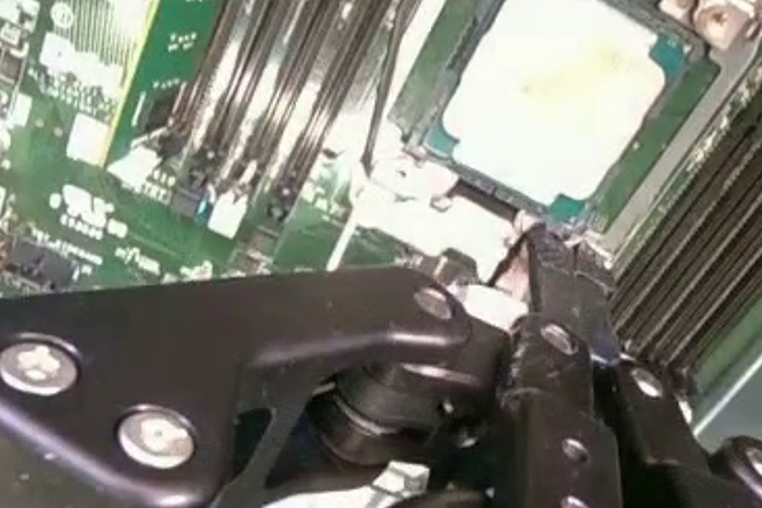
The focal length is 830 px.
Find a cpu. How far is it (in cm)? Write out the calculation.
Pixel: (559, 84)
Opposite edges: (500, 180), (608, 5)
Apparent size = sqrt((608 - 500)^2 + (180 - 5)^2) = 206 px
Physical size: about 4.8 cm
Distance from the camera = focal length * physical size / apparent size = 830 * 4.8 / 206 = 19.3 cm
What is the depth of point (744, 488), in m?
0.11
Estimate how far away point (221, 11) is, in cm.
18.7
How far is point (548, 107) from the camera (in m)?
0.20
